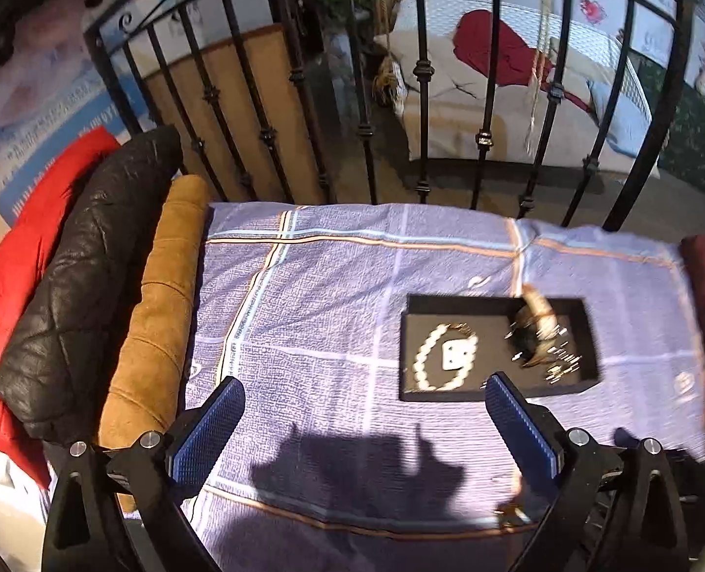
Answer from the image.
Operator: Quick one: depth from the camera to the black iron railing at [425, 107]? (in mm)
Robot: 450 mm
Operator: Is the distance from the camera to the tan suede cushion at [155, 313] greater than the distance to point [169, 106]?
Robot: No
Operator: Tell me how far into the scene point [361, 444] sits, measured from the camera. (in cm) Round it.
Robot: 24 cm
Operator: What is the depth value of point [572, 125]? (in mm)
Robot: 768 mm
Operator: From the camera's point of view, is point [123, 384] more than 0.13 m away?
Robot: Yes
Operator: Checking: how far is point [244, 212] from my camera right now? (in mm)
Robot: 442 mm
